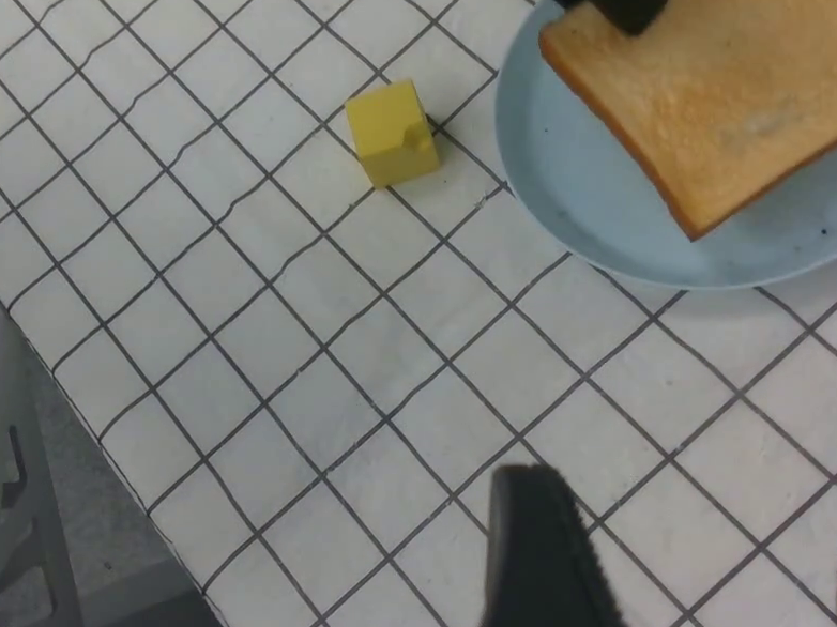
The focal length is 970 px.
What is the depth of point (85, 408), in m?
0.504
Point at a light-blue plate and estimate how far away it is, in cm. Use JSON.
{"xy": [579, 182], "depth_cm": 46.2}
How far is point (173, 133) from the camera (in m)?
0.544
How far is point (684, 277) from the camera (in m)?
0.433
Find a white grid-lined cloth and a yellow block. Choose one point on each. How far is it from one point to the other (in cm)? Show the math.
White grid-lined cloth: pixel (326, 342), depth ≈ 47.6 cm
Yellow block: pixel (394, 142), depth ≈ 46.3 cm
Offset across the image ≈ 10.1 cm
Depth offset = 47.6 − 46.3 = 1.3 cm
Straight-line distance = √(offset across the image² + depth offset²) = √(10.1² + 1.3²) = 10.2 cm
